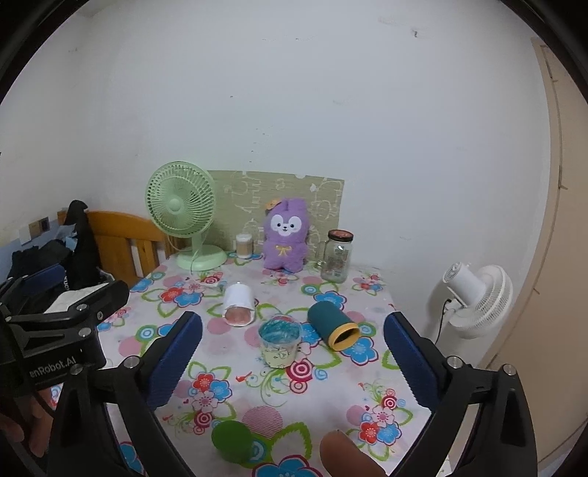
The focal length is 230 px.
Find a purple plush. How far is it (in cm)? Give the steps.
Pixel: (286, 226)
Endpoints: (283, 267), (289, 198)
Span in the image = sqrt((289 - 283)**2 + (267 - 198)**2) = 69 px
Real span ~ 21.7 cm
Distance = focal length * real span / span in the image = 230 * 21.7 / 69 = 72.3 cm
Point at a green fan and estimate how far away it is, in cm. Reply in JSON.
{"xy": [180, 199], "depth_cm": 52.2}
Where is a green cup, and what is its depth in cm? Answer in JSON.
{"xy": [231, 436], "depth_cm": 19.1}
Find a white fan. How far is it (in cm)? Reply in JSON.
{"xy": [480, 305], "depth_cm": 53.6}
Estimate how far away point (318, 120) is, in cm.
61.6
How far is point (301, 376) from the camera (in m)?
0.340
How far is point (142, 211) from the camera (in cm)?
76.4
